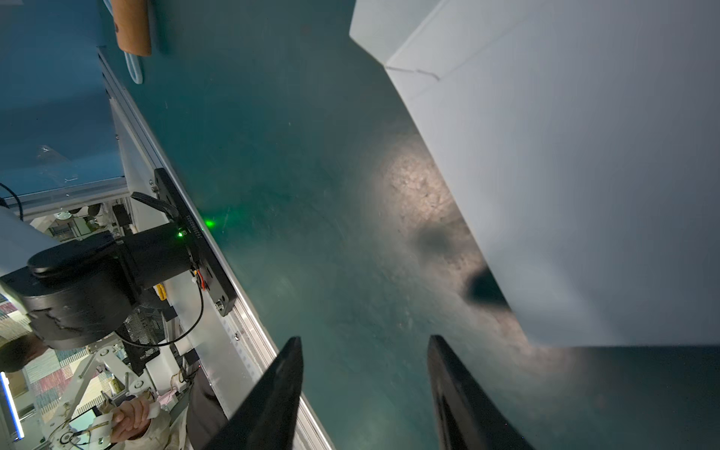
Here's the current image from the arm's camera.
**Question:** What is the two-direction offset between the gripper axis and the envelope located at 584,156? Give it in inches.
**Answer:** It's 2.4 in right and 2.7 in up.

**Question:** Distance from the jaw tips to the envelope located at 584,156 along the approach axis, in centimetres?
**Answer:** I'd say 0.6 cm.

